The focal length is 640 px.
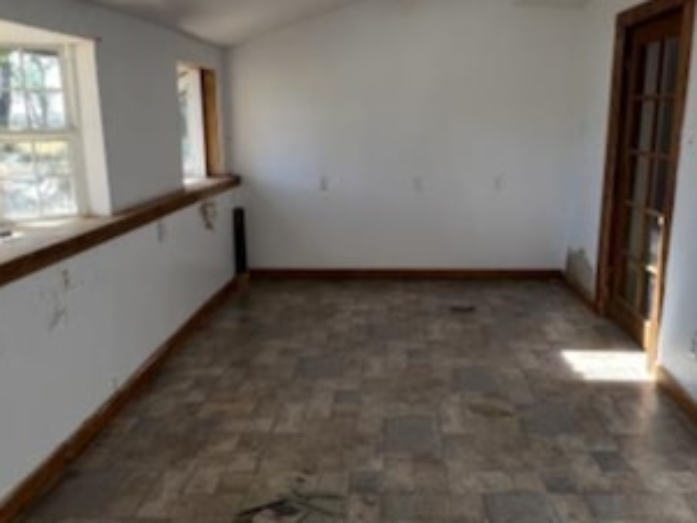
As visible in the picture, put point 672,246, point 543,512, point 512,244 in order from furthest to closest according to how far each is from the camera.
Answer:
point 512,244 > point 672,246 > point 543,512

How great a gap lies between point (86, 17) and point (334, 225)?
2.89 meters

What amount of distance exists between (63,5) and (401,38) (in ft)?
9.52

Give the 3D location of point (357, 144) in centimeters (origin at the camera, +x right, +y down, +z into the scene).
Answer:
(10, -100, 542)

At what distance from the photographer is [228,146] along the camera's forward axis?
5.50 meters

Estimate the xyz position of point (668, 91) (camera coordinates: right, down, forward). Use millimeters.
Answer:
(1847, -981, 3507)

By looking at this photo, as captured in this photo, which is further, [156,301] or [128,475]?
[156,301]

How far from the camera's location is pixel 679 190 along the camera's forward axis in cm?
319

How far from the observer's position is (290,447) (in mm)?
2868

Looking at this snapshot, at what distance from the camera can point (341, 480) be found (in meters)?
2.60

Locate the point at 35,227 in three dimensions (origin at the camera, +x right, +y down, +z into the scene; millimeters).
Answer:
(-1431, -159, 3076)

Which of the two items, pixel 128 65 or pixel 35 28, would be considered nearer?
pixel 35 28

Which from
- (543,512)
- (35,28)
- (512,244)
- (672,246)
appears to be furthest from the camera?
(512,244)

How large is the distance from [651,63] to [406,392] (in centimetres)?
255

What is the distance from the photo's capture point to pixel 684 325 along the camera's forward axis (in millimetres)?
3151

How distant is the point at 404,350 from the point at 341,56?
103 inches

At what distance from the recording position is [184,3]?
3.51 meters

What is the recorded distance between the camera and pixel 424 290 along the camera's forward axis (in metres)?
5.29

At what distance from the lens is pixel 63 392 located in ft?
9.20

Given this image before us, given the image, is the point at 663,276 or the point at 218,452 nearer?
the point at 218,452

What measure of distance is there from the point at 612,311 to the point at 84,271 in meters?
3.42

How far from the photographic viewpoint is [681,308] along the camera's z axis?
125 inches

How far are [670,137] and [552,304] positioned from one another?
1763mm
